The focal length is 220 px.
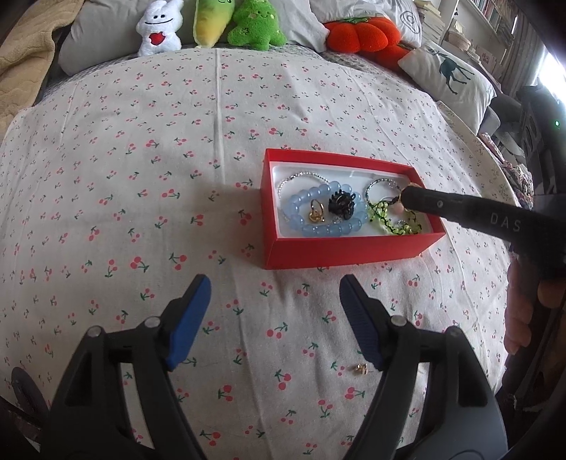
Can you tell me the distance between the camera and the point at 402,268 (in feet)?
0.665

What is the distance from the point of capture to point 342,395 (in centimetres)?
13.2

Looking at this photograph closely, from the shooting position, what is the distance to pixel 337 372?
14.5 cm

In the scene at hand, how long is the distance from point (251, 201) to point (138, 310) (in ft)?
0.480

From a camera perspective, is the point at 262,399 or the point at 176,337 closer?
the point at 176,337

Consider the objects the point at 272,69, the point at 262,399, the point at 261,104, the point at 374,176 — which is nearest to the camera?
the point at 262,399

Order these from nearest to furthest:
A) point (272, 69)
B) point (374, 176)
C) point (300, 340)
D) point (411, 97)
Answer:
1. point (300, 340)
2. point (374, 176)
3. point (272, 69)
4. point (411, 97)

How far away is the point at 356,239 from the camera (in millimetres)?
152

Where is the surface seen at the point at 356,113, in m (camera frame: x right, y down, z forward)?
(0.155, -0.206, 0.352)

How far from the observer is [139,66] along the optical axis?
0.263 metres

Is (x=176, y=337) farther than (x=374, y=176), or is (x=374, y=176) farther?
(x=374, y=176)

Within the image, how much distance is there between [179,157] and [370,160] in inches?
8.16

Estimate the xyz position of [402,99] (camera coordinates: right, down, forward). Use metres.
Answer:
(0.313, -0.301, 0.400)

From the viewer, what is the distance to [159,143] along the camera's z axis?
225 mm

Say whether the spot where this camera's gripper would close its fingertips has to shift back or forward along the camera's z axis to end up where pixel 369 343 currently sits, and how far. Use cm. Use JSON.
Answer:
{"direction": "back", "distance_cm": 6.0}

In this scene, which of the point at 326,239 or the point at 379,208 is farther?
the point at 379,208

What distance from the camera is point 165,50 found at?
35.3 centimetres

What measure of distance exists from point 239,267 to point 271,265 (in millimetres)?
26

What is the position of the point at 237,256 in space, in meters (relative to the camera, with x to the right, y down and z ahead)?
(-0.031, 0.029, 0.183)

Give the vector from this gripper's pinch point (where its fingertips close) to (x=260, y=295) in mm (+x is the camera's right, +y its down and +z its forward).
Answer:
(-11, 24, 39)

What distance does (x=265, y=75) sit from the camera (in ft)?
1.042

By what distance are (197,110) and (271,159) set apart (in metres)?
0.168

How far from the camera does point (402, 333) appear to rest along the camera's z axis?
0.063 metres

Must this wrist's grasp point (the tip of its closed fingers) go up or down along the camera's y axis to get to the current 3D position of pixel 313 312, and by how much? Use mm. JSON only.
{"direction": "down", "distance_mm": 41}

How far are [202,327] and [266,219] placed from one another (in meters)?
0.101

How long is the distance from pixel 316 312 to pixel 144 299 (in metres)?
0.143

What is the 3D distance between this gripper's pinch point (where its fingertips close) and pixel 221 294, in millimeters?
55
